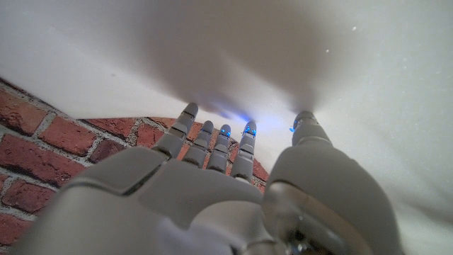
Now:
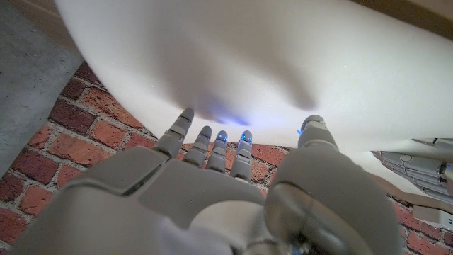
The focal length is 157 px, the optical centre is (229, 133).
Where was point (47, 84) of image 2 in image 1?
out of view
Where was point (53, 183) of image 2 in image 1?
out of view
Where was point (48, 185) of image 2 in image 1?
out of view
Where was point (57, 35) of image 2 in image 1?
out of view
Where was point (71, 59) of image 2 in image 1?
out of view
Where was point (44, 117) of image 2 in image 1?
out of view
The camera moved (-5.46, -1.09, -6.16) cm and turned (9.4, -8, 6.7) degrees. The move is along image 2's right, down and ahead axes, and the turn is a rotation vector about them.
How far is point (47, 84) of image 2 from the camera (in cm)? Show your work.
In image 1: out of view, so can't triangulate
Depth by eye: about 48.3 cm
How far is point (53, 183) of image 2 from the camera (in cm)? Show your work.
In image 1: out of view, so can't triangulate
Depth by eye: about 40.8 cm
